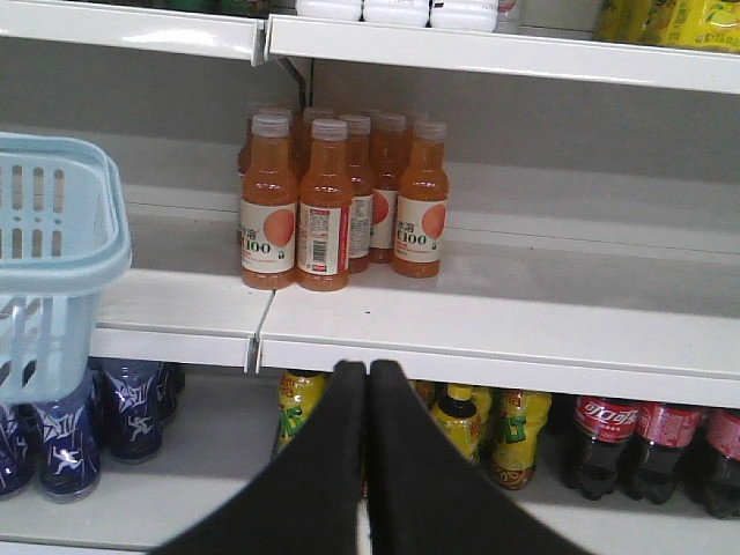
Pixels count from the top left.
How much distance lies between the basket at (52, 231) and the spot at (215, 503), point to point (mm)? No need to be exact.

425

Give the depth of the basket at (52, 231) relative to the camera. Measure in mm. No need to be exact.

527

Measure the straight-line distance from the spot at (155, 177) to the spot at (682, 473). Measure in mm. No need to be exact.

890

